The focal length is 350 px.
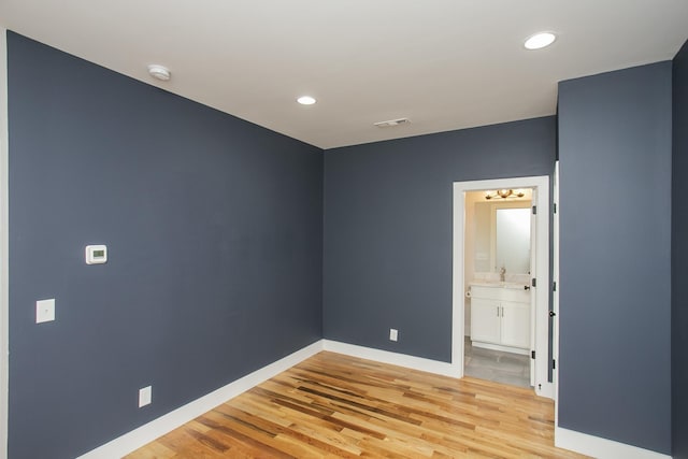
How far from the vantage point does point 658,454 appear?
2.23 meters

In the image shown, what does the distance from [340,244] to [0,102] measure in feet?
11.0

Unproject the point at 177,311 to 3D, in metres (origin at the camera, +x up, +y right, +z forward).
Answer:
(-0.66, -1.35, 2.81)

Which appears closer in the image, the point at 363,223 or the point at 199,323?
the point at 199,323

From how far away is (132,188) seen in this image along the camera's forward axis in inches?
98.9

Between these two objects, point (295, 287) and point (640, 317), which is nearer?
point (640, 317)

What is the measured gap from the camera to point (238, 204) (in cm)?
338

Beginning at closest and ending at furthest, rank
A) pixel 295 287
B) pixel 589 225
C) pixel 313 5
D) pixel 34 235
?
pixel 313 5 < pixel 34 235 < pixel 589 225 < pixel 295 287

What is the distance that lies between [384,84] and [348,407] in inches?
107

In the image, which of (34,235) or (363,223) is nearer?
(34,235)

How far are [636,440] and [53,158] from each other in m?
4.12

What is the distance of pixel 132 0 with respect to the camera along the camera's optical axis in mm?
1660

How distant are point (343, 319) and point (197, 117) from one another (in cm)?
290

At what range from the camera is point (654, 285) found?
2.25 m

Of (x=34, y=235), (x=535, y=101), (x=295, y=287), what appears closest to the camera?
(x=34, y=235)

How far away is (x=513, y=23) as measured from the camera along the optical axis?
6.00 feet

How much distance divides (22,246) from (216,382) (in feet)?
6.10

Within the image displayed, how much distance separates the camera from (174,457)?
2371mm

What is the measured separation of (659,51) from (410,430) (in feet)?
10.1

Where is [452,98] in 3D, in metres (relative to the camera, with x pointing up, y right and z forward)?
(1.09, 0.90, 2.87)

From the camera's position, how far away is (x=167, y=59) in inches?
88.4

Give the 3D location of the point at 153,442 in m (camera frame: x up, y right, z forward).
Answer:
(-1.57, -1.41, 2.55)

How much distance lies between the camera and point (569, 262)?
97.8 inches
